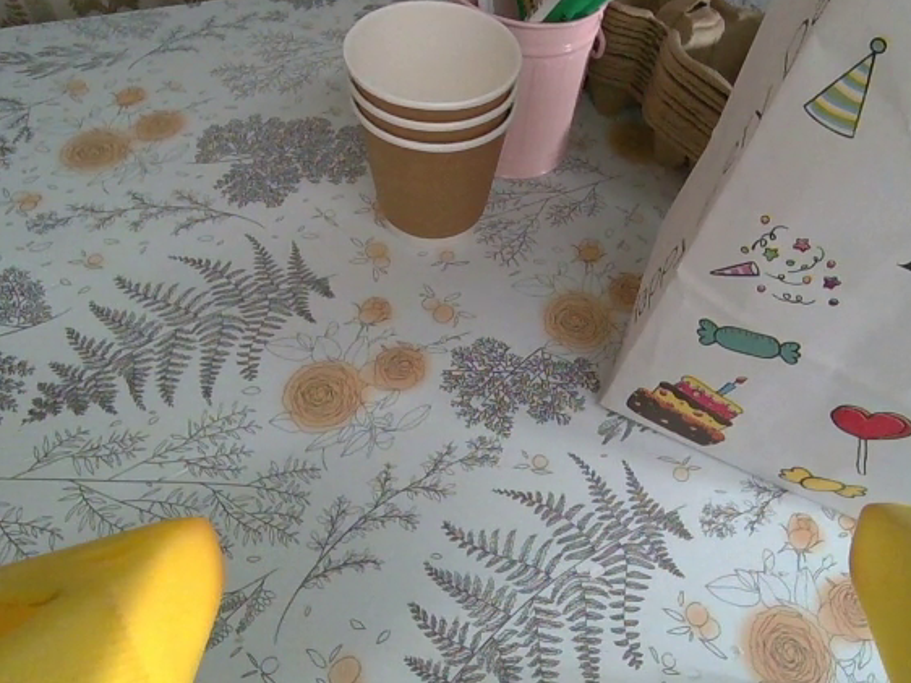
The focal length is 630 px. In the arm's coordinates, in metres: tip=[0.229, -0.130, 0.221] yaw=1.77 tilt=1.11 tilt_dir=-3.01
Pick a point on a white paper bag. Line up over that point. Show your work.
White paper bag: at (832, 333)
Where the gripper would land: below the image
Error right in the image: about 0.121 m
Error up in the image: about 0.102 m
Image right, in the arm's axes = (cos(yaw), sin(yaw)) = (cos(1.77), sin(1.77)) = (-0.198, 0.980)
Image up, in the arm's axes = (-sin(yaw), cos(yaw)) = (-0.980, -0.198)
Move = error right * image right + error up * image up = 0.121 * (-0.198, 0.980) + 0.102 * (-0.980, -0.198) = (-0.124, 0.098) m
Target = tip + move = (0.229, -0.130) + (-0.124, 0.098) = (0.105, -0.032) m
Length of the move = sqrt((-0.124)^2 + 0.098^2) = 0.158 m
Already lined up (within 0.02 m)? 0.158 >= 0.02, so no
